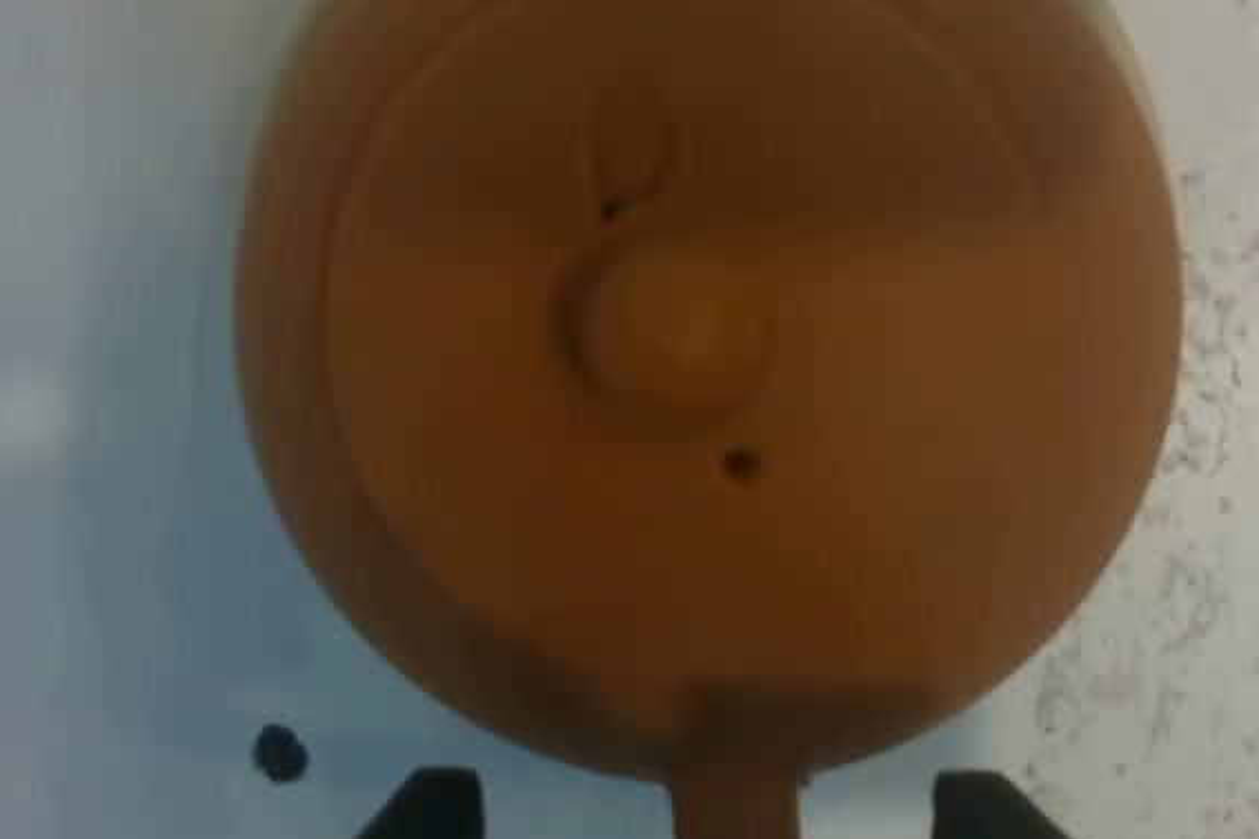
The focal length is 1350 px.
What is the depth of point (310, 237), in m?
0.11
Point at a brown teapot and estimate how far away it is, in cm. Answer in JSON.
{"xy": [706, 346], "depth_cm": 10.1}
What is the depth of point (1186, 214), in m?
0.17
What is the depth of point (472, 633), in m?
0.11
